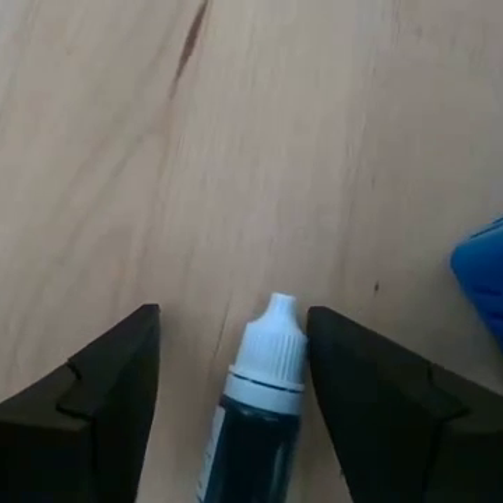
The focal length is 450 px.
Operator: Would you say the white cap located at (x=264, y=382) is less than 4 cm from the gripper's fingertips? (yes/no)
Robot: Yes
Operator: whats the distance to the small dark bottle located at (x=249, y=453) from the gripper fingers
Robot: 2.8 cm
